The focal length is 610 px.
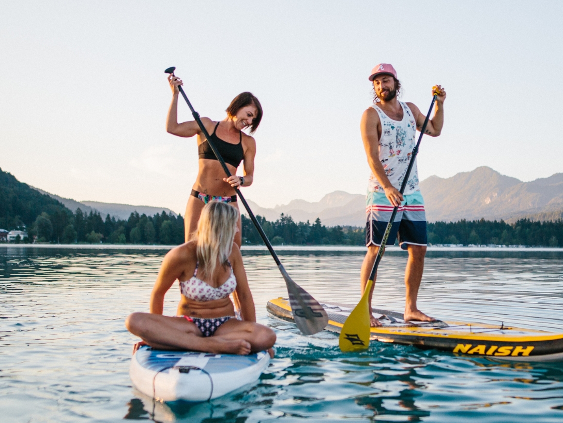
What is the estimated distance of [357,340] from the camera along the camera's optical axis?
839cm

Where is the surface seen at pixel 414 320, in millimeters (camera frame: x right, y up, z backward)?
(2066, -1693, -9166)

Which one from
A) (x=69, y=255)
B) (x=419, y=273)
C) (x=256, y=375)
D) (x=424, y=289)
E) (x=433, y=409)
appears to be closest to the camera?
(x=433, y=409)

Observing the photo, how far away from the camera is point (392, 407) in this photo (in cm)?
548

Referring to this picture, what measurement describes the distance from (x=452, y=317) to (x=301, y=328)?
348 centimetres

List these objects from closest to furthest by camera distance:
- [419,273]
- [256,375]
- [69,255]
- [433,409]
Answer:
[433,409]
[256,375]
[419,273]
[69,255]

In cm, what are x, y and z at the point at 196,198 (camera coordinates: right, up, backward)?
(-121, 19, -931)

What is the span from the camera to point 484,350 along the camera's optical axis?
7581 millimetres

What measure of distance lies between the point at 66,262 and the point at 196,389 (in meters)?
36.3

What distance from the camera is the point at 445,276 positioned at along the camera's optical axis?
87.1 feet

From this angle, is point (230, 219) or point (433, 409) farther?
point (230, 219)

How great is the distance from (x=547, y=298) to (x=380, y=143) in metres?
8.50

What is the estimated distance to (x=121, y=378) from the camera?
7.05 metres

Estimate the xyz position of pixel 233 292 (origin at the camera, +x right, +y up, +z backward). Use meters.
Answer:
(-0.55, -1.00, -7.61)

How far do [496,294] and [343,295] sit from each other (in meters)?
4.42

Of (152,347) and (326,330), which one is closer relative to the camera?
(152,347)

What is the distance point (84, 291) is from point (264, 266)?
16.8 m

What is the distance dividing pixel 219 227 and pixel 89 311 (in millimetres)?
7621

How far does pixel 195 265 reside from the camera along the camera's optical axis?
22.9 feet

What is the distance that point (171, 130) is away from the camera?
9.62 meters

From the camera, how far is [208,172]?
366 inches

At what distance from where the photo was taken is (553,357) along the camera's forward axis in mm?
6971

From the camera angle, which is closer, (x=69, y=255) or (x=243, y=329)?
(x=243, y=329)
